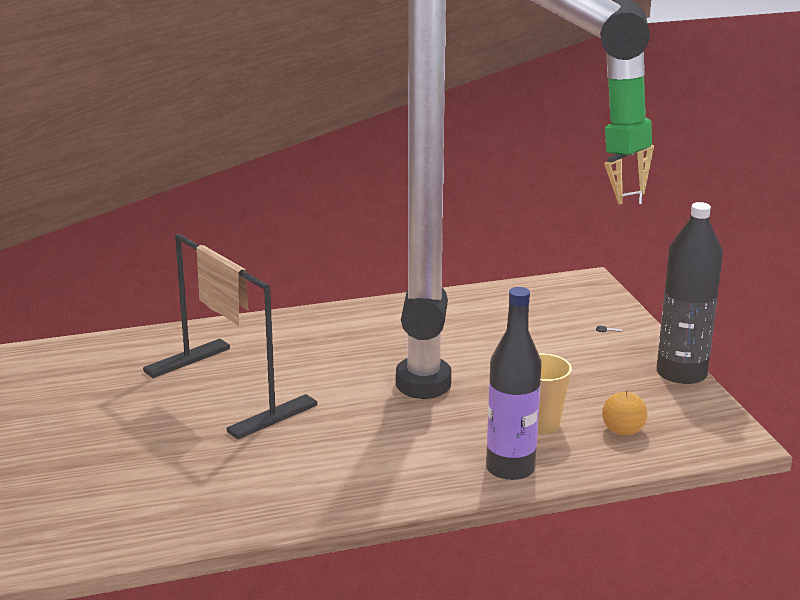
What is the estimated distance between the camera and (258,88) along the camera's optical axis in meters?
5.136

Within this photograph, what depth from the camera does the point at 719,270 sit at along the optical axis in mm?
2223

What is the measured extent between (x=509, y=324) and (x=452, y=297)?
0.634 meters

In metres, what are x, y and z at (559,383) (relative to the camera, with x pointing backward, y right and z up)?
(-2.106, 0.250, -0.131)

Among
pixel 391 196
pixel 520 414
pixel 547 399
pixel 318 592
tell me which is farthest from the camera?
pixel 391 196

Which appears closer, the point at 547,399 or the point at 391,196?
the point at 547,399

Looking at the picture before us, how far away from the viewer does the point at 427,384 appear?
7.327 feet

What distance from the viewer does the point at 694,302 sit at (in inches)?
87.72

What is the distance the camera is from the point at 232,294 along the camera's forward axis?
2151 millimetres

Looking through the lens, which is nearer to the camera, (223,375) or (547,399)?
(547,399)

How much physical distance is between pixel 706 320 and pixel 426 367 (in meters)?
0.475

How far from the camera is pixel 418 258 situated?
7.062 ft

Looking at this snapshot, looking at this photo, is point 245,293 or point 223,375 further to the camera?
point 223,375

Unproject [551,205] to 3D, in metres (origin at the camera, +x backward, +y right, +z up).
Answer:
(-4.845, 0.546, 0.340)

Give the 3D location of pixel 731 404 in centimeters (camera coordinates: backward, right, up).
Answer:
(-224.0, 55.2, -17.4)

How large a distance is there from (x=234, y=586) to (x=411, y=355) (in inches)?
37.74

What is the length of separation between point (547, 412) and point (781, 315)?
7.135 ft

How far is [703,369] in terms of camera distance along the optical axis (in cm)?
229.8

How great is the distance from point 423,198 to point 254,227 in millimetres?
2612

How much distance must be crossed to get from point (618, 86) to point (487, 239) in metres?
2.561

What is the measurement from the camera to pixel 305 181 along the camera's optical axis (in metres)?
5.035

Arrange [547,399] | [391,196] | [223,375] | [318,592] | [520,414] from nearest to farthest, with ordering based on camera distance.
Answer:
[520,414] → [547,399] → [223,375] → [318,592] → [391,196]

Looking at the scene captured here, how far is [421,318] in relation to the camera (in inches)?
86.08
